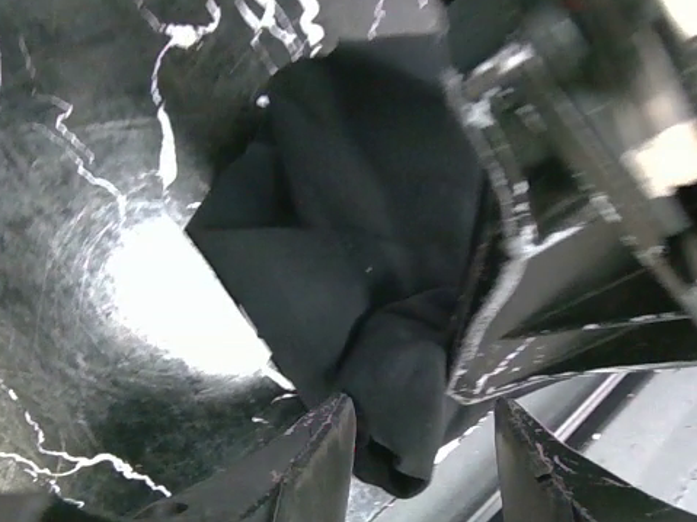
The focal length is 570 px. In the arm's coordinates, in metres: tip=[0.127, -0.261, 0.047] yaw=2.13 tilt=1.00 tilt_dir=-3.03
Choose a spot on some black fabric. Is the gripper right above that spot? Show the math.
Black fabric: at (336, 230)
Where the gripper would land: (409, 411)
Error right in the picture ≈ -0.012 m
Error up in the picture ≈ 0.051 m
Picture right, in the arm's axes = (cos(yaw), sin(yaw)) = (cos(2.13), sin(2.13)) = (-0.531, 0.848)
Picture up, in the arm's axes = (-sin(yaw), cos(yaw)) = (-0.848, -0.531)
Move = error right · picture right + error up · picture up = -0.012 · (-0.531, 0.848) + 0.051 · (-0.848, -0.531) = (-0.037, -0.037) m
Goal = tip + move = (0.127, -0.261) + (-0.037, -0.037) = (0.090, -0.298) m
Length of the move = √((-0.037)² + (-0.037)²) = 0.052 m
Lined up (within 0.02 m)? 0.052 ≥ 0.02, so no
